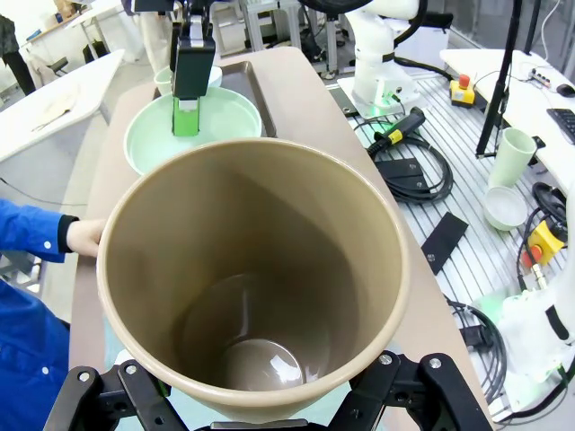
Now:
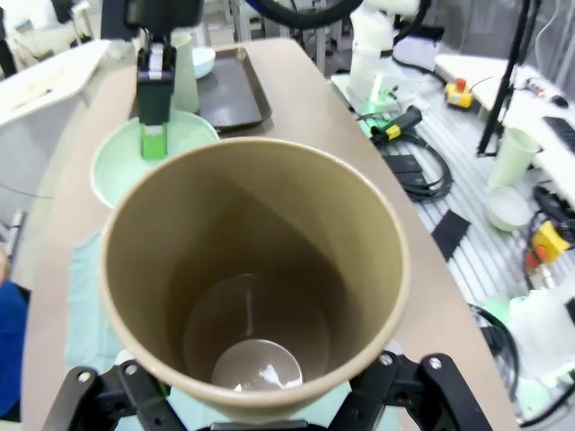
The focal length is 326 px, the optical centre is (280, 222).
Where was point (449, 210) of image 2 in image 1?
[448, 212]
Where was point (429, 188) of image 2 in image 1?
[430, 191]
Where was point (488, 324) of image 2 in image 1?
[480, 323]
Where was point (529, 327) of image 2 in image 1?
[517, 327]
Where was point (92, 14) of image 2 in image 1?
[102, 20]
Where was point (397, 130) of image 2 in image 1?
[399, 134]
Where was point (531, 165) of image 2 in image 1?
[535, 160]
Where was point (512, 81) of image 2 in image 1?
[507, 84]
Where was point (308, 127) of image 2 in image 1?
[310, 143]
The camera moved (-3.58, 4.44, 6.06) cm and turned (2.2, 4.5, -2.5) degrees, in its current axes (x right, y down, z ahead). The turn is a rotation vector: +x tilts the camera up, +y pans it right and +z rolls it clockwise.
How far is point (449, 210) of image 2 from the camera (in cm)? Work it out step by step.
In image 1: (448, 212)
Lens distortion: too large to triangulate
Depth ≈ 62.5 cm
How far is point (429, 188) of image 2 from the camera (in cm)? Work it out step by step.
In image 1: (430, 191)
Lens distortion: too large to triangulate
Depth ≈ 66.7 cm
